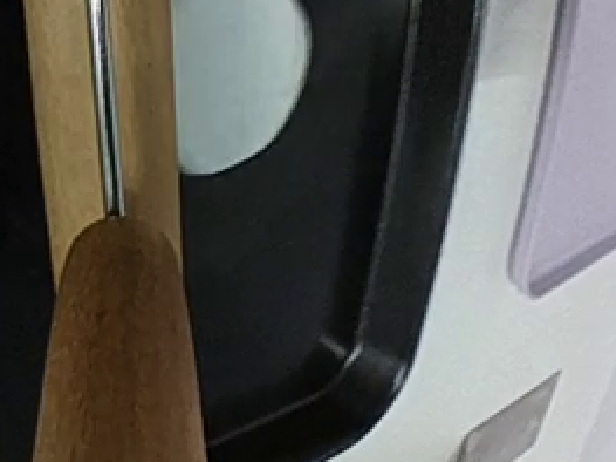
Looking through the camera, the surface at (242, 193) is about 10.7 inches away.
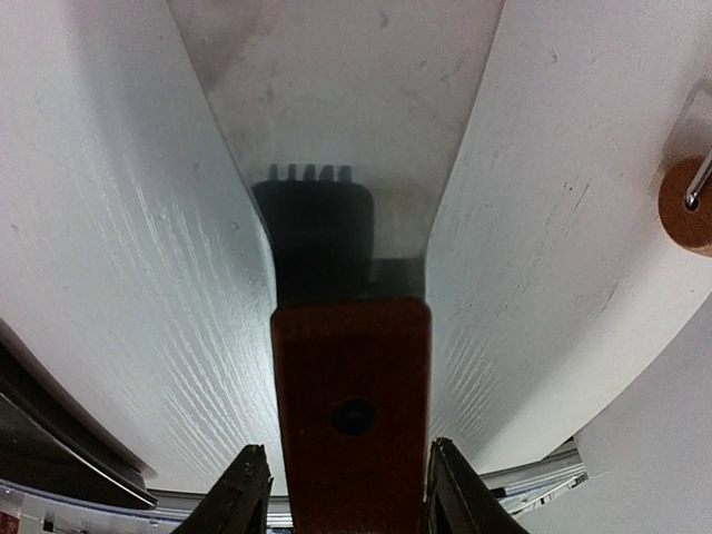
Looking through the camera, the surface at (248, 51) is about 2.5 inches away.
